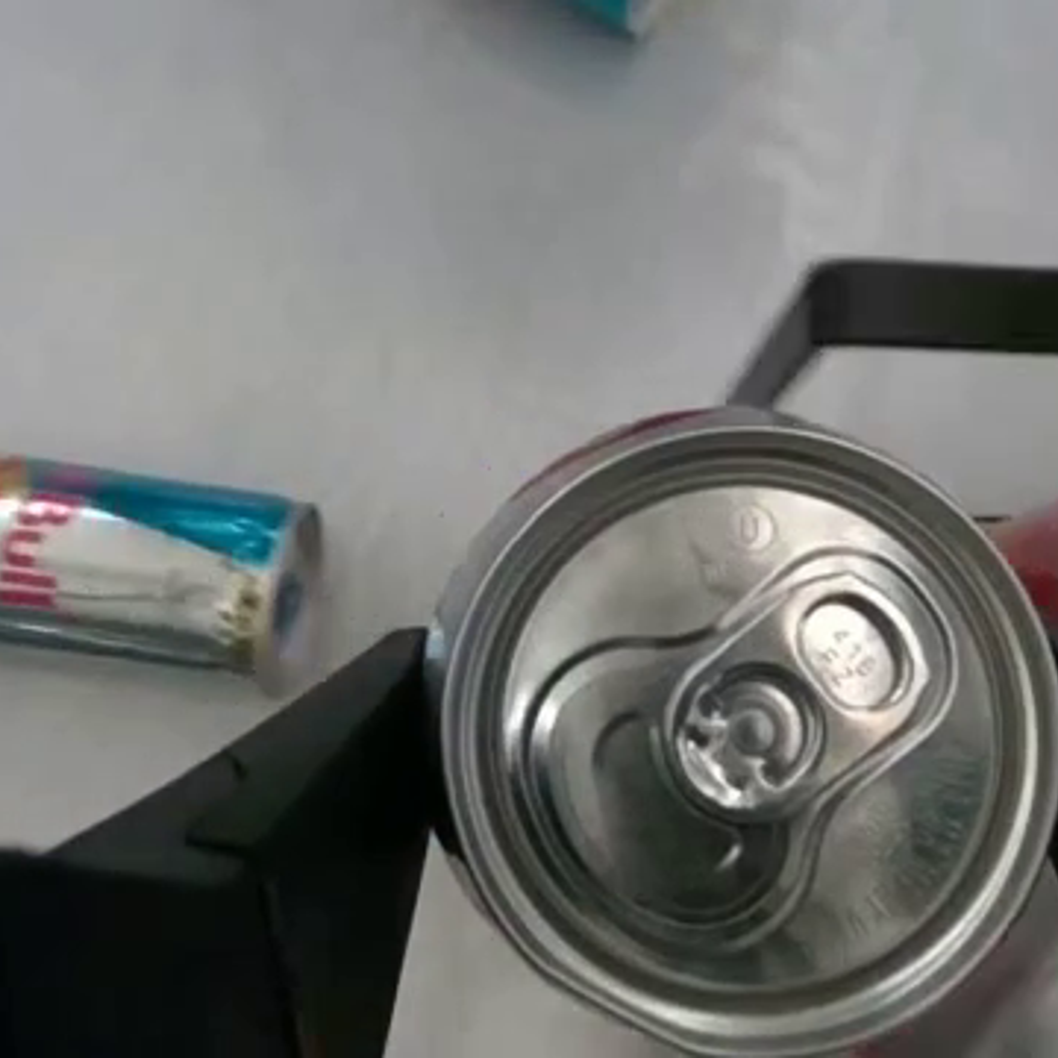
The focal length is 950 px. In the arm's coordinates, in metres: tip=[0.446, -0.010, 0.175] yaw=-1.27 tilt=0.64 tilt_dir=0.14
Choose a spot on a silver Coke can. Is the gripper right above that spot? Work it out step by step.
Silver Coke can: pixel (745, 674)
Spot straight below the gripper: (718, 690)
Gap right in the picture ~ -0.003 m
Gap up in the picture ~ -0.001 m
Picture right, in the arm's axes = (cos(yaw), sin(yaw)) = (cos(-1.27), sin(-1.27)) = (0.296, -0.955)
Picture up, in the arm's axes = (-sin(yaw), cos(yaw)) = (0.955, 0.296)
Move = gap right * picture right + gap up * picture up = -0.003 * (0.296, -0.955) + (-0.001) * (0.955, 0.296) = (-0.002, 0.003) m
New position = tip + move = (0.446, -0.010) + (-0.002, 0.003) = (0.444, -0.007) m
Distance to move = sqrt((-0.002)**2 + 0.003**2) = 0.004 m
Lined up (within 0.02 m)? 0.004 < 0.02, so yes
